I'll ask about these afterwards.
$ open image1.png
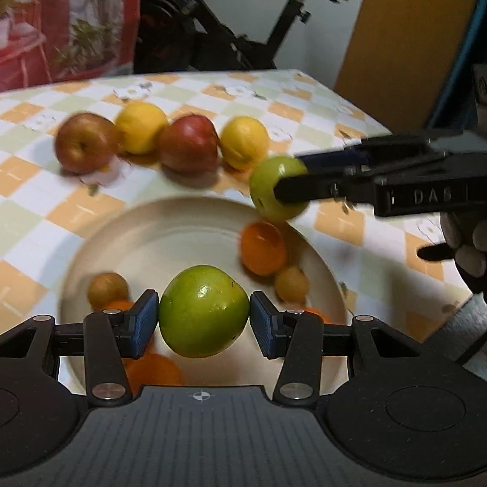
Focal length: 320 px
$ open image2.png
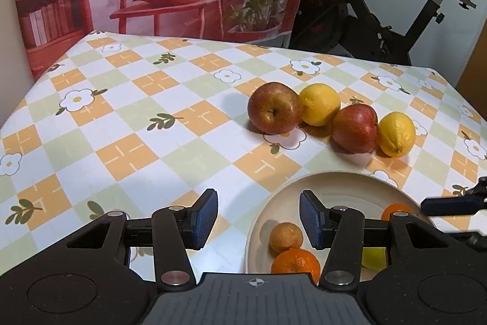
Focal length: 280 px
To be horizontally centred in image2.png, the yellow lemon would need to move left.
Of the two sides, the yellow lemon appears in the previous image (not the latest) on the left.
